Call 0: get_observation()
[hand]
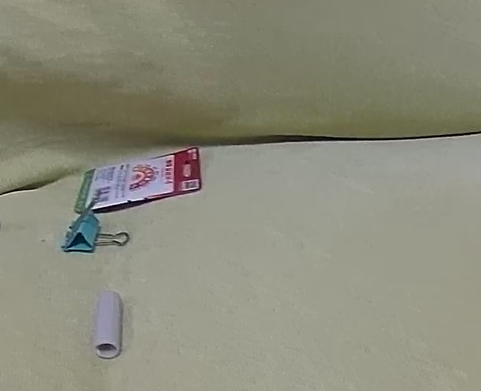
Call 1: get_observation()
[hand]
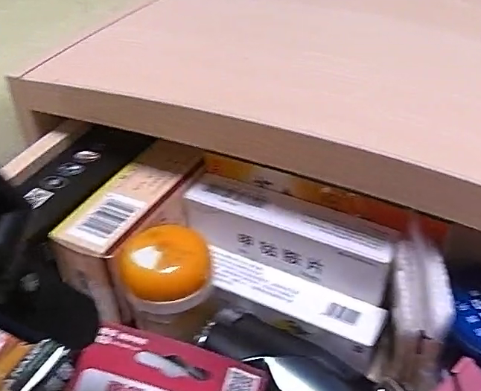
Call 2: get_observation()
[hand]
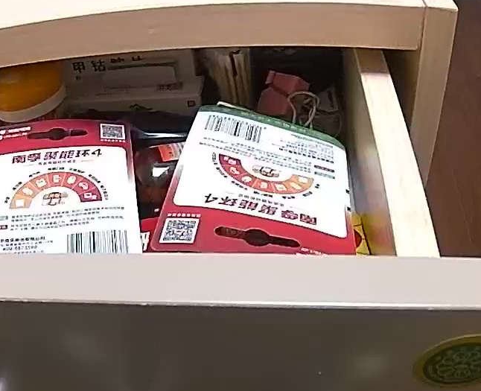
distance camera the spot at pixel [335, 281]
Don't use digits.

eleven centimetres

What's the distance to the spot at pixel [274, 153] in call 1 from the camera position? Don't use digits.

twenty-four centimetres

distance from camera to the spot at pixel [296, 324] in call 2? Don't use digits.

eleven centimetres

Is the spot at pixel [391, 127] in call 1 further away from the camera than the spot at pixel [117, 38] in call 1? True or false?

false

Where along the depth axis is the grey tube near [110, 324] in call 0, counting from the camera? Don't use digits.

thirty-two centimetres

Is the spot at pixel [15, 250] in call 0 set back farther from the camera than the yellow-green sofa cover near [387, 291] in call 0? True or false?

true

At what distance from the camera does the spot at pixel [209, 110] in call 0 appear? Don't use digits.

forty-nine centimetres

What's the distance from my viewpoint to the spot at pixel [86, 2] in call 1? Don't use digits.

sixty-four centimetres

